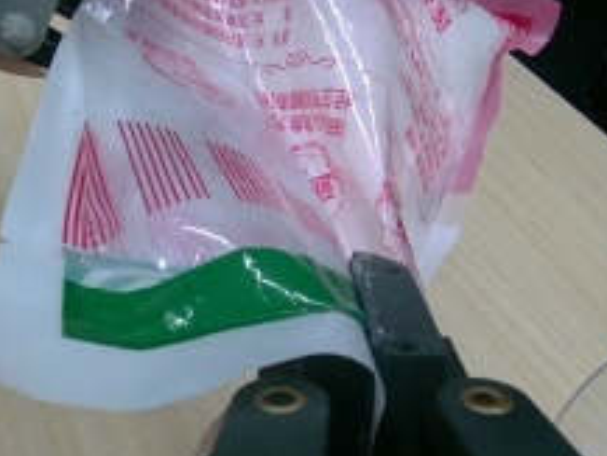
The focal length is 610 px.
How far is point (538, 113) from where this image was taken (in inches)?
21.47

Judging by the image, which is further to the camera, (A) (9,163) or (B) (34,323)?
(A) (9,163)

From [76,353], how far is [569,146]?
1.652 ft

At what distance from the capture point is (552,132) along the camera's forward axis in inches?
20.75

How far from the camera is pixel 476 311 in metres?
0.35

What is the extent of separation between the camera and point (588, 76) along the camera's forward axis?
159.5 cm

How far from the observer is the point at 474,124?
0.17 m

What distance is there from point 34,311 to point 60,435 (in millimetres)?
178

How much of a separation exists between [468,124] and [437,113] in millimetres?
12

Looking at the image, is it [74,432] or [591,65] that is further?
[591,65]

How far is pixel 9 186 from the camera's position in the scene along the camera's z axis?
337mm

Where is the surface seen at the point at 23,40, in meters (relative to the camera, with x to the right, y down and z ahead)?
(-0.049, -0.033, 0.107)

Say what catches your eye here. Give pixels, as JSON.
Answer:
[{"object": "bag", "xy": [264, 141]}]

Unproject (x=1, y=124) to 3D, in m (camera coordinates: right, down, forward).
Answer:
(-0.184, -0.063, 0.371)

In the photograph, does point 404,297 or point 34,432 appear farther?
point 34,432

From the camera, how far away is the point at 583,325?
365mm

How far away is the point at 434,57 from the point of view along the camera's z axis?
0.537 feet

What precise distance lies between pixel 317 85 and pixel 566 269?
0.32 metres
